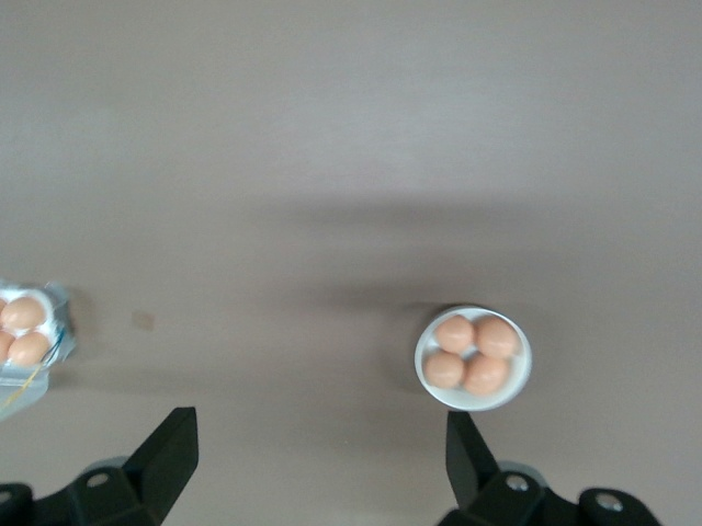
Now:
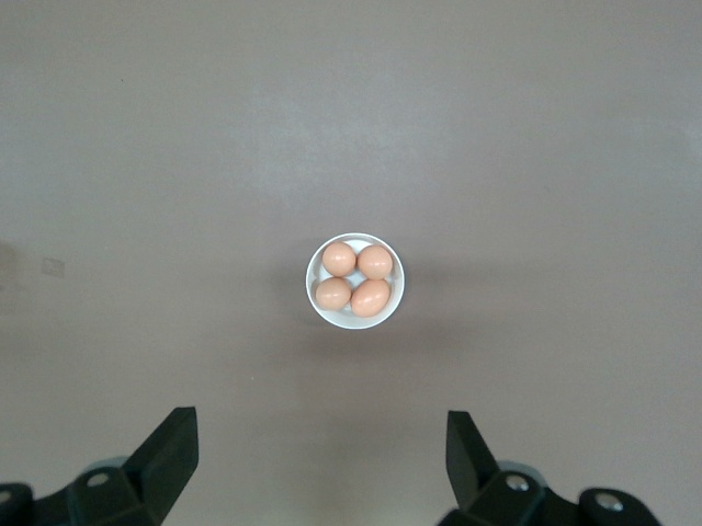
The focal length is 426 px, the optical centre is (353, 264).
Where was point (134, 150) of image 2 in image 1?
[227, 202]
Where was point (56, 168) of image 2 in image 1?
[146, 218]
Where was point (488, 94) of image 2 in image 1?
[642, 146]
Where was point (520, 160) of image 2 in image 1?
[673, 223]
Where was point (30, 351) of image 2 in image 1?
[120, 400]
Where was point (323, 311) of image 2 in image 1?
[431, 388]
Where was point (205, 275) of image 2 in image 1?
[300, 336]
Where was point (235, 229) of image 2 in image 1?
[334, 289]
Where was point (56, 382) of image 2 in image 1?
[145, 432]
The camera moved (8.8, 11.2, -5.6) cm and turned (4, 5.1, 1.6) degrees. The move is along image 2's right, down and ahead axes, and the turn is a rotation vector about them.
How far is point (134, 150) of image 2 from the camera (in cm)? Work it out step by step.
In image 1: (227, 202)
Lens distortion: small
With the camera's turn undone = (227, 202) rotated by (-4, -5.1, -1.6) degrees = (184, 235)
Disparity in y = 235 - 150 = 85 px
Pixels from centre = 235 - 264 = -29 px
Depth = (focal length × move down - pixels from centre × move ahead) / disparity = (426 × 11.2 - (-29) × (-5.6)) / 85 = (4771.2 - 162.4) / 85 = 4608.8 / 85 = 54.2 cm
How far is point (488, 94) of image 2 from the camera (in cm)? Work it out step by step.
In image 1: (642, 146)
Lens distortion: small
With the camera's turn undone = (642, 146) rotated by (-4, -5.1, -1.6) degrees = (583, 176)
Disparity in x = 583 - 488 = 95 px
Pixels from centre = 583 - 353 = 230 px
Depth = (focal length × move right - pixels from centre × move ahead) / disparity = (426 × 8.8 - 230 × (-5.6)) / 95 = (3748.8 - (-1288)) / 95 = 5036.8 / 95 = 53.0 cm
